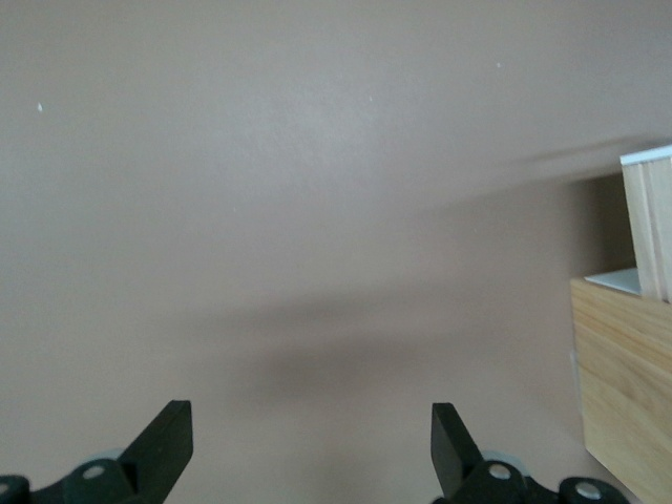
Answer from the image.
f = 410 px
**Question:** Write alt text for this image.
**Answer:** Black gripper fingers before a bare beige surface, with pale wooden objects at the right.

**Question:** Estimate how far from the lens the spot at x=177, y=471 is. In centimeters, please. A rough figure will do. Number only.
**Answer:** 14

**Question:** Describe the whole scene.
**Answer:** A plain, slightly shiny greyish-beige surface fills most of the view, with soft shadows across it and a few tiny white specks. At the right edge, a pale, upright wooden-looking piece sits above a larger light wood block or panel, both partly cut off. Two black gripper fingers with round metal fasteners show at the bottom left and bottom right.

**Question:** Measured from the camera, is the point at x=625, y=378 farther than the spot at x=336, y=418? Yes or no?
**Answer:** no

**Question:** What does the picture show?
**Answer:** A robot gripper's two black fingers reach in from the bottom in front of a plain greyish-beige surface, with light wooden pieces at the right edge.

